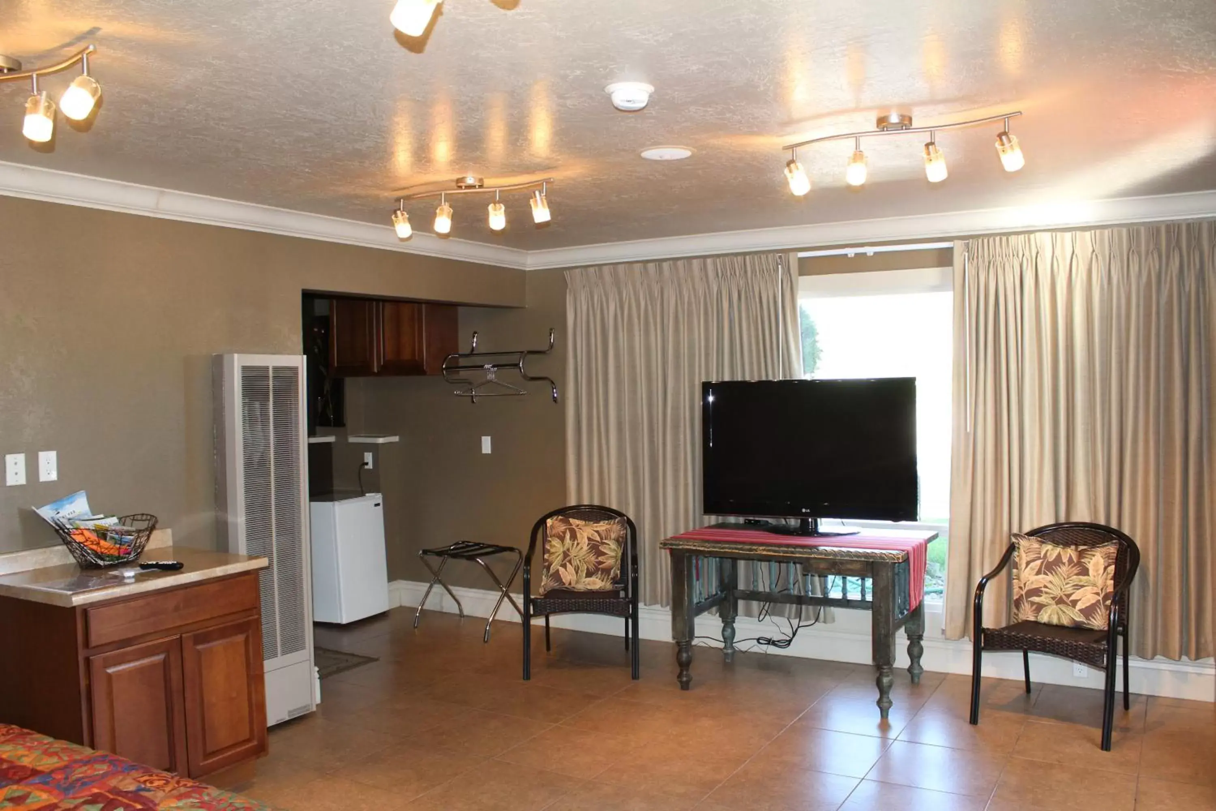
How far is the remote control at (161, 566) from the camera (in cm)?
354.9
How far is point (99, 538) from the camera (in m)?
3.52
